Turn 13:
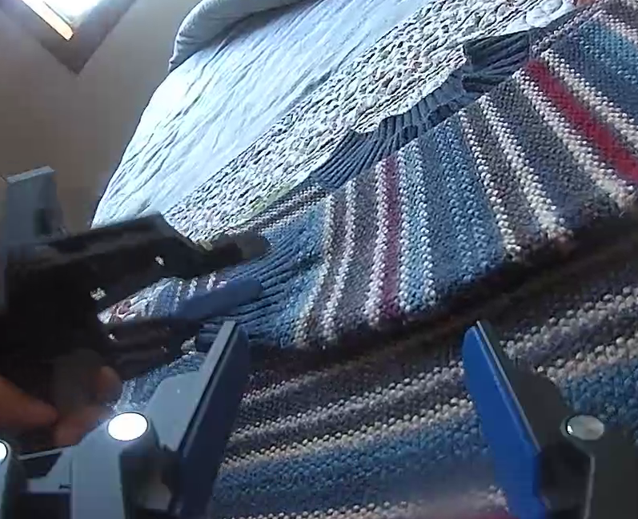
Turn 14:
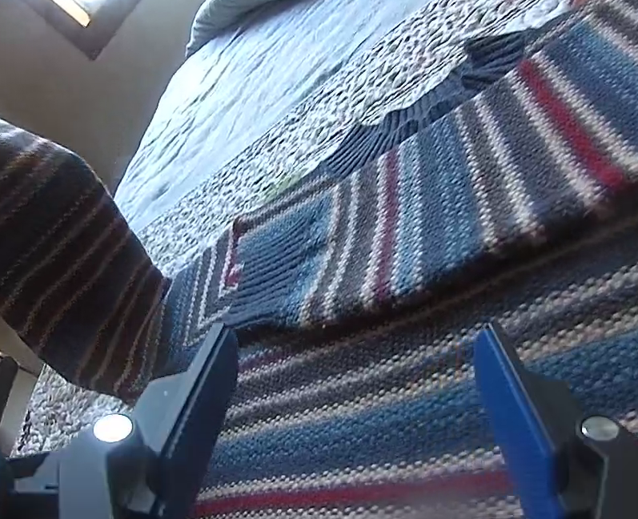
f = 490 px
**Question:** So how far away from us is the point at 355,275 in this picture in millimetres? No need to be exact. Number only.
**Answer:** 269

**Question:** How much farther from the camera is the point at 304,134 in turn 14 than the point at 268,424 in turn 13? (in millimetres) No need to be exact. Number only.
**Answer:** 275

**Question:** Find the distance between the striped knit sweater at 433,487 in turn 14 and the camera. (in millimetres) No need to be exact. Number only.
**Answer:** 164

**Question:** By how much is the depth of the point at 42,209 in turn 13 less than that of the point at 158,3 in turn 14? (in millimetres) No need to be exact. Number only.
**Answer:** 1598

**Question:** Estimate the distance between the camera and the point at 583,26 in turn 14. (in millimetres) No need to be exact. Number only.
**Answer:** 239

